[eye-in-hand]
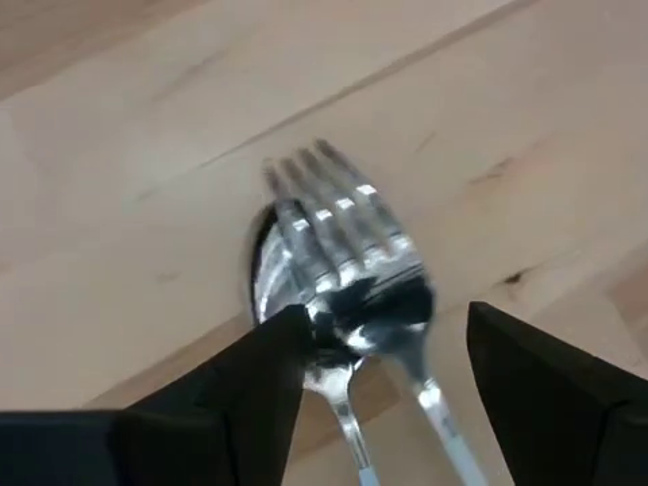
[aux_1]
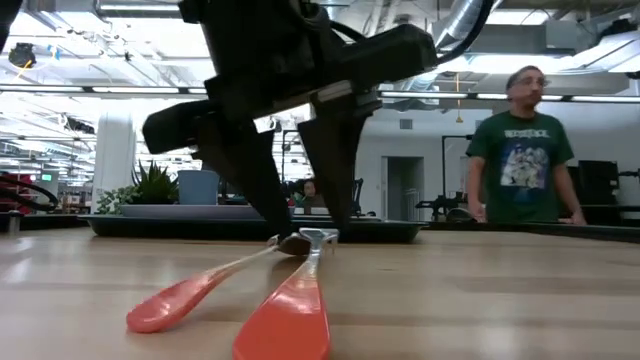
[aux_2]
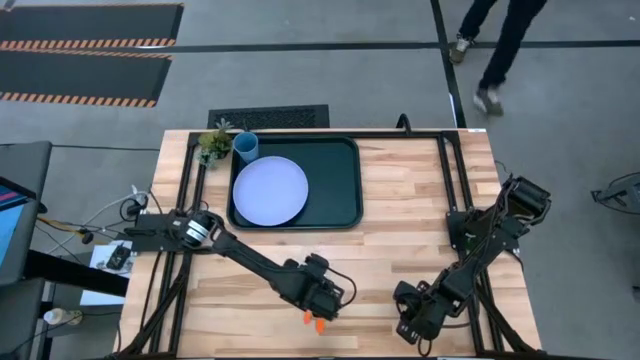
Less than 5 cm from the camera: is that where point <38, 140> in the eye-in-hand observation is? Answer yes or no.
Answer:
No.
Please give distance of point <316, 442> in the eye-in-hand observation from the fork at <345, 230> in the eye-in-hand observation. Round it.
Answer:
~6 cm.
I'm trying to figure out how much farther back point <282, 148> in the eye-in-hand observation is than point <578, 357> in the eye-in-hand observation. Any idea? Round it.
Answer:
~6 cm.
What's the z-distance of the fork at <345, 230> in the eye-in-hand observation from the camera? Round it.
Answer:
~12 cm.
